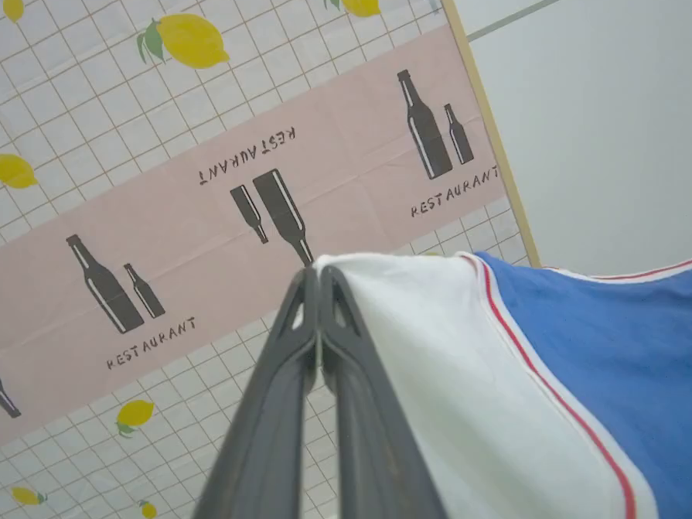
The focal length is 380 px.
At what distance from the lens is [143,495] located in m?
0.680

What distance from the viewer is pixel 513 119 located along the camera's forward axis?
83.1 cm

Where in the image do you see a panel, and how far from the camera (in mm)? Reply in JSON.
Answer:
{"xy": [42, 142], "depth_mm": 505}

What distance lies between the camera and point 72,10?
0.476 metres

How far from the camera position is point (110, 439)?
25.12 inches

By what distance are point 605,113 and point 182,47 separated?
889mm

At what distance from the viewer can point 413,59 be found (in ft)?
2.010

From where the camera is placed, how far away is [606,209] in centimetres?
93.2

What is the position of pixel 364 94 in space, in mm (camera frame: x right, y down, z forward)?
(29, -267, 607)

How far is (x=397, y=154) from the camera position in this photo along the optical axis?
641mm

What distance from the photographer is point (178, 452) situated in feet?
2.210

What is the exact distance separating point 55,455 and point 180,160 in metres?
0.585

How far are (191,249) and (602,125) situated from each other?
36.10 inches

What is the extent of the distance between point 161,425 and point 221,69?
0.620 meters

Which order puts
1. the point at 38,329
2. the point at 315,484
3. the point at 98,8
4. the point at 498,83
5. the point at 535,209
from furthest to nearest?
1. the point at 535,209
2. the point at 498,83
3. the point at 315,484
4. the point at 38,329
5. the point at 98,8

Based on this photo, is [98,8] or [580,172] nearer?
[98,8]

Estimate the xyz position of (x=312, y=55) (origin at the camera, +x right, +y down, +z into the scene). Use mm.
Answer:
(-52, -319, 575)

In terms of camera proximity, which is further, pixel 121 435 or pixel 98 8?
pixel 121 435
